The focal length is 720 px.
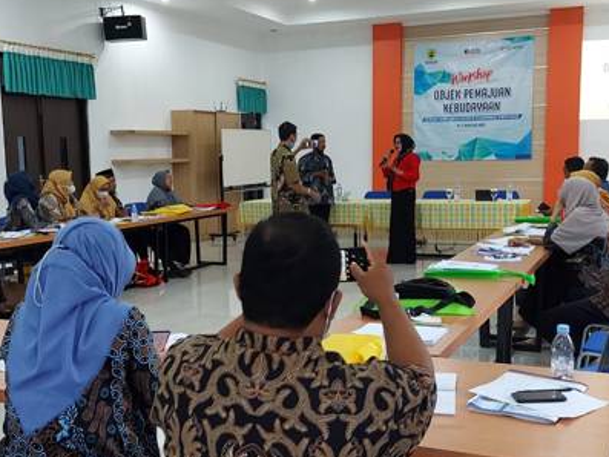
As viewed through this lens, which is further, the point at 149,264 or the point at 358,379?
the point at 149,264

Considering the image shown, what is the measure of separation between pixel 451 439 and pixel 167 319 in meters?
4.40

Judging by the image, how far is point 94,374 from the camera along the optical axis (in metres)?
1.56

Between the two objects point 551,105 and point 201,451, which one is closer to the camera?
point 201,451

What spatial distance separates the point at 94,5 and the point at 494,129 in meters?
6.11

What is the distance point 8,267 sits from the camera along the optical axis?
7.40 meters

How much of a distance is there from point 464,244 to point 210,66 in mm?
4855

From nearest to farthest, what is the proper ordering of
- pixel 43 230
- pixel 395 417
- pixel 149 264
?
1. pixel 395 417
2. pixel 43 230
3. pixel 149 264

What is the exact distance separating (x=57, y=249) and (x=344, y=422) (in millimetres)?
875

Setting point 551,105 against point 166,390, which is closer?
point 166,390

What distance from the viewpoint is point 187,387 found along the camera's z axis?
1.25m

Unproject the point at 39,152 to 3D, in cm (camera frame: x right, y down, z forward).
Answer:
(-306, -87, 833)

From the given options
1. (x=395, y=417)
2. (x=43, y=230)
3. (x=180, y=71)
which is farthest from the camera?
(x=180, y=71)

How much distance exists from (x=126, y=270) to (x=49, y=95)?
7.20 metres

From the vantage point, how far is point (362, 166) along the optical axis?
12.1m

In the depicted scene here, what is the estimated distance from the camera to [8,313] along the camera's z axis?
19.7 feet

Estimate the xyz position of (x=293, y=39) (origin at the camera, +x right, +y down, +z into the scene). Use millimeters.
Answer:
(-185, -3284, 12561)

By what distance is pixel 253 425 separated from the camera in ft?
3.92

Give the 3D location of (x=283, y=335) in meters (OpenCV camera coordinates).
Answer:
(-0.04, 0.19, 1.24)

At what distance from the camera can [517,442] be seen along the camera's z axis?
1588mm

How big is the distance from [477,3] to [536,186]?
286 cm

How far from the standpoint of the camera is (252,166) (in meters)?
11.7

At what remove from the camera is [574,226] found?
14.4ft
